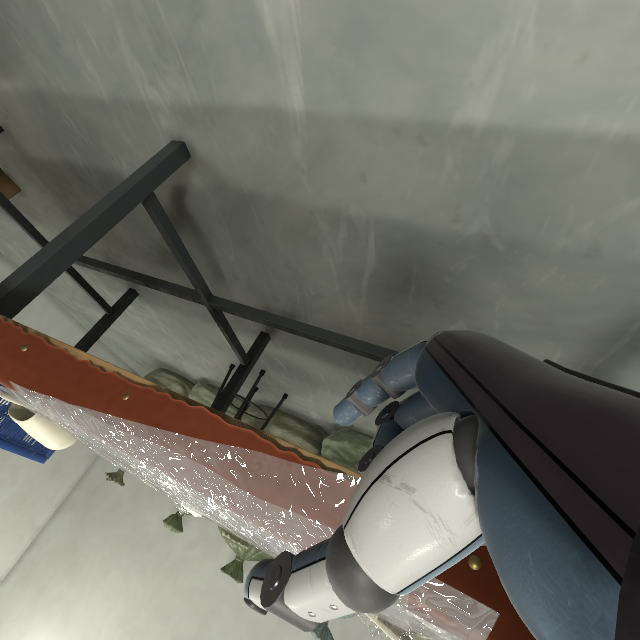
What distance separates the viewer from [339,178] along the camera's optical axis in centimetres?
75.3

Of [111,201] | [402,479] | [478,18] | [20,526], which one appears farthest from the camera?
[20,526]

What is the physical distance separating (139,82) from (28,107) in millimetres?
496

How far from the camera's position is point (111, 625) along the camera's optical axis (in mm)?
2628

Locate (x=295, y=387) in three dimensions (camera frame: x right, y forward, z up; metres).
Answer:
(-0.129, 1.898, -0.356)

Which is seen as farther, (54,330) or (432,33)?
(54,330)

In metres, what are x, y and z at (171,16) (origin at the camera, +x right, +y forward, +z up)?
(-0.263, 0.638, 0.537)

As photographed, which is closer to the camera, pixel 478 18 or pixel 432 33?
pixel 478 18

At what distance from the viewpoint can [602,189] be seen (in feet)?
1.837

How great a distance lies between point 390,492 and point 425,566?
0.015 metres

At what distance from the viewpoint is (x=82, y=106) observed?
3.007ft

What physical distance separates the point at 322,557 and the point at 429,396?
0.048 m

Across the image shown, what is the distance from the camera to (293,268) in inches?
42.24

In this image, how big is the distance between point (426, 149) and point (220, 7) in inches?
16.22

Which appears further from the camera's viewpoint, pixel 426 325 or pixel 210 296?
pixel 210 296

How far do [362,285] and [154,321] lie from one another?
1.497 metres

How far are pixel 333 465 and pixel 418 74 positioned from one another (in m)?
0.567

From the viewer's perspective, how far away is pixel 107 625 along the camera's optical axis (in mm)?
2631

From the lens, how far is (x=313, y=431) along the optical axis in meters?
2.240

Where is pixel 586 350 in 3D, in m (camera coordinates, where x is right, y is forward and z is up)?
(0.615, 0.832, -0.070)

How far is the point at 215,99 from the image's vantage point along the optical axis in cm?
73.2

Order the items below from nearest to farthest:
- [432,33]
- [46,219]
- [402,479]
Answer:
1. [402,479]
2. [432,33]
3. [46,219]

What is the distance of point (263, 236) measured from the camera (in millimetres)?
1015
